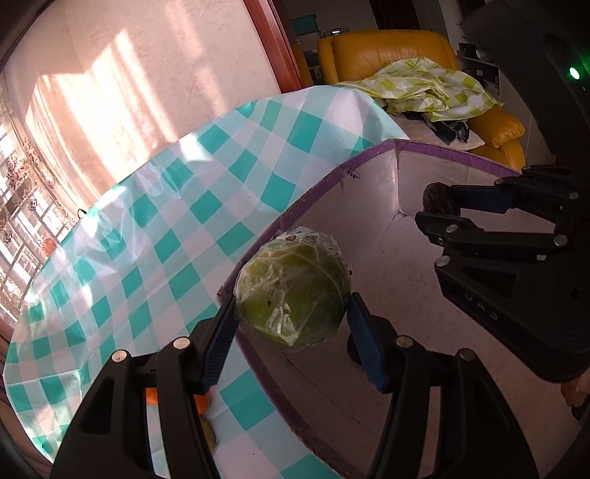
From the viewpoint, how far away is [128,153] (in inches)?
31.05

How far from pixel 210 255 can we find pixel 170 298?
0.328 ft

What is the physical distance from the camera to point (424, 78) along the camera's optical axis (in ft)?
2.194

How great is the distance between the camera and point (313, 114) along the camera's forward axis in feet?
0.973

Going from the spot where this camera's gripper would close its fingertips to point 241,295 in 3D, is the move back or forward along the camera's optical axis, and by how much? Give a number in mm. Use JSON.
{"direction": "back", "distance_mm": 23}

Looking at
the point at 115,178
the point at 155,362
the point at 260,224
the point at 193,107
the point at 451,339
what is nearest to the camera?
the point at 155,362

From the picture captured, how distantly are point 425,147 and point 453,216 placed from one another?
0.132 m

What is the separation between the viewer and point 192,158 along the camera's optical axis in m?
0.439

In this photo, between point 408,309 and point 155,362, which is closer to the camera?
point 155,362

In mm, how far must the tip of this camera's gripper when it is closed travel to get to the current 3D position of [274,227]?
67

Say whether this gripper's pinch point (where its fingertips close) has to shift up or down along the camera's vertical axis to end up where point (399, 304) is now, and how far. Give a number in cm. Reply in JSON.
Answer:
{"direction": "down", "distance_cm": 3.0}

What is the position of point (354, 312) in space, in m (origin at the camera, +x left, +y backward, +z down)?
(-0.029, -0.101, 0.033)

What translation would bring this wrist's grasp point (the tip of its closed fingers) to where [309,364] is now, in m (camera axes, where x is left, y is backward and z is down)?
(-0.016, -0.072, 0.087)

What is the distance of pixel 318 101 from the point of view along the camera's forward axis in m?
0.290

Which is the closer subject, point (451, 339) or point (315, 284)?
point (315, 284)

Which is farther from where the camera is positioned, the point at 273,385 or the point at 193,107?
the point at 193,107

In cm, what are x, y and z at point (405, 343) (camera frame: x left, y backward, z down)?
(-4.1, -7.0, 3.7)

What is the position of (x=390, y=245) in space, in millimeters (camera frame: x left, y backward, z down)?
(-120, -266, 4)

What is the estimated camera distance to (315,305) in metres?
0.097

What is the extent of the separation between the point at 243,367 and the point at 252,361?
13.8cm

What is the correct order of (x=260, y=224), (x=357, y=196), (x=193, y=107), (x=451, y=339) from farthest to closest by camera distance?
(x=193, y=107) → (x=260, y=224) → (x=357, y=196) → (x=451, y=339)

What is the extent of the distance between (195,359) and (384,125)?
298 millimetres

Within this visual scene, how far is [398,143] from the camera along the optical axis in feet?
0.711

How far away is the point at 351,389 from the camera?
17.4 centimetres

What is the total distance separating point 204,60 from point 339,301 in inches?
30.90

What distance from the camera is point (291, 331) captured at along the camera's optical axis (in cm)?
9.7

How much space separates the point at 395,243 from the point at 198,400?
28.9cm
